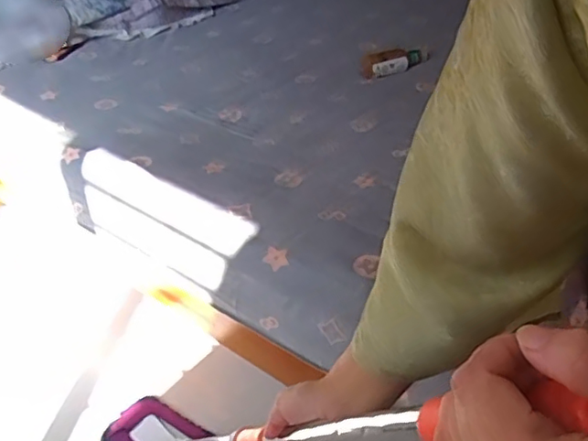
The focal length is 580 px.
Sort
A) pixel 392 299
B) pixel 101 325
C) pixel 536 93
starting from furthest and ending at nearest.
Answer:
pixel 101 325, pixel 392 299, pixel 536 93

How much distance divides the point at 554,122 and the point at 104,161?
117.1 cm

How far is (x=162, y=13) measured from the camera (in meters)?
1.934

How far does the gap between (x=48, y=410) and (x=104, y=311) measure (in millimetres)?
281

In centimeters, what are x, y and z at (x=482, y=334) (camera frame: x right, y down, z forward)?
(12.4, 7.5, 36.7)

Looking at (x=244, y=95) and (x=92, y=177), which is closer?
(x=92, y=177)

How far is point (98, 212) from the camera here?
129.4cm

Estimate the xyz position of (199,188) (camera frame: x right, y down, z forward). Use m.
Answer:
(-0.187, -0.065, 1.190)

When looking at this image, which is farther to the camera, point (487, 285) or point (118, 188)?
point (118, 188)

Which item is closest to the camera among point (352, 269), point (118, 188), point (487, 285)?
point (487, 285)

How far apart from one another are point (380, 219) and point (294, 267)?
0.621 ft

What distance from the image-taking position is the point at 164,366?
1.413m

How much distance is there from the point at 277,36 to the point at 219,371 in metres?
1.071

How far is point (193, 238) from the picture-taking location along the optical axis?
1.120 metres

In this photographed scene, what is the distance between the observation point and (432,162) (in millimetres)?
329

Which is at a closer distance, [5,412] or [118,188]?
[118,188]

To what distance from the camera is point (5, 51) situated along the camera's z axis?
1746 millimetres

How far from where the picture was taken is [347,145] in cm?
132.4

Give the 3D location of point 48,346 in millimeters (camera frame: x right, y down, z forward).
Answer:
(-620, 322, 1541)

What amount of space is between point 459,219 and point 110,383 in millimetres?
1260

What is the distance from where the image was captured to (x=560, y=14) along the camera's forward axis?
0.638ft

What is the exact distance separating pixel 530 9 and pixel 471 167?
103 mm

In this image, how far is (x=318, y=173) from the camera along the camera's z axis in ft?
3.982
